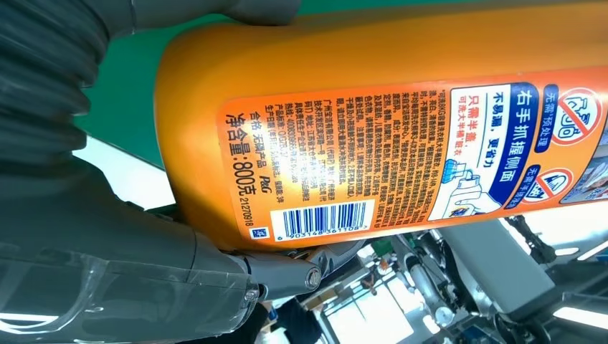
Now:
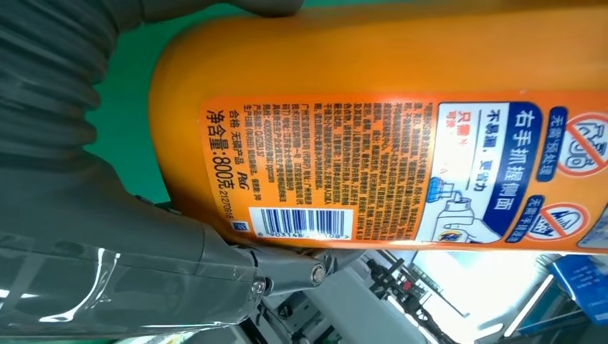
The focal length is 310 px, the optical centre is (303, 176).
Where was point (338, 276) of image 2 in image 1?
hidden
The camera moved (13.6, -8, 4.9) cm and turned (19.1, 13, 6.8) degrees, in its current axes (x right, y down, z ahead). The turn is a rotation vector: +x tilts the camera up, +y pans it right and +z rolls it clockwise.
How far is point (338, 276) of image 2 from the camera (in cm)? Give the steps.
Match in image 1: hidden, so can't triangulate
Depth by eye ≈ 129.2 cm
